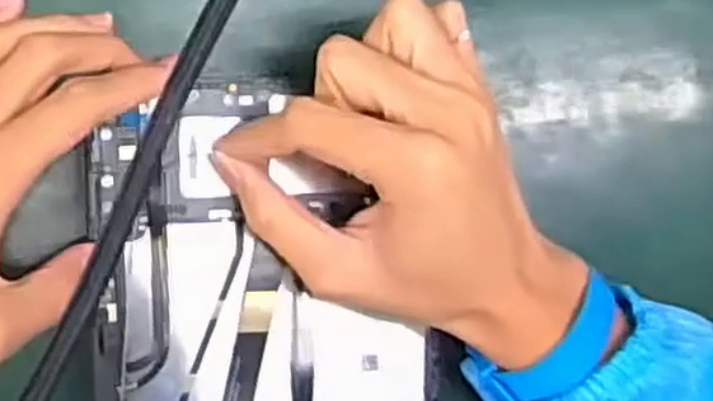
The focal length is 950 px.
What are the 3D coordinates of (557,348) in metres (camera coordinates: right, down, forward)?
(0.080, 0.061, 0.405)

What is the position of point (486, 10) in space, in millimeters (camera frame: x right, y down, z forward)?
(57, -86, 456)

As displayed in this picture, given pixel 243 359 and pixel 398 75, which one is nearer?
pixel 398 75

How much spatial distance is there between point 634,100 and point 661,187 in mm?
50

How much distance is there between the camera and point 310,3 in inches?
17.33

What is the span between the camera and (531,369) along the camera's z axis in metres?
0.409

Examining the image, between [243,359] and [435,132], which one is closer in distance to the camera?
[435,132]

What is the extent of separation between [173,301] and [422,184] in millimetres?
118

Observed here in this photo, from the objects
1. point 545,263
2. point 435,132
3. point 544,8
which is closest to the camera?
point 435,132

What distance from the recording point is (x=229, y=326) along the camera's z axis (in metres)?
0.402

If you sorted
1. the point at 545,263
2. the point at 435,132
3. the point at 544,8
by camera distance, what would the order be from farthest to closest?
the point at 544,8 → the point at 545,263 → the point at 435,132

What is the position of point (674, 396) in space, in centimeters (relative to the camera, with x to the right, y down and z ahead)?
(12.4, 7.9, 40.3)

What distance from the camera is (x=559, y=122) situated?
0.470m

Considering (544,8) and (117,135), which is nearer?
(117,135)

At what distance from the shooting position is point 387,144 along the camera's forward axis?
35.4cm

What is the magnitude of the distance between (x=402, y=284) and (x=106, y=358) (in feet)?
0.412

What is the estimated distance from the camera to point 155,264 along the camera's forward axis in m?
0.393

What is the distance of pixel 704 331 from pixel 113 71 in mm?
267

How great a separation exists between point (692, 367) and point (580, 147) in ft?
0.380

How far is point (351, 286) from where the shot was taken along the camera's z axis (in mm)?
381

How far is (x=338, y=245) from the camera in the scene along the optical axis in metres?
0.377

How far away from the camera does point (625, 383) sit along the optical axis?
15.85 inches

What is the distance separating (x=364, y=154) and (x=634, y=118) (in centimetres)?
17.7
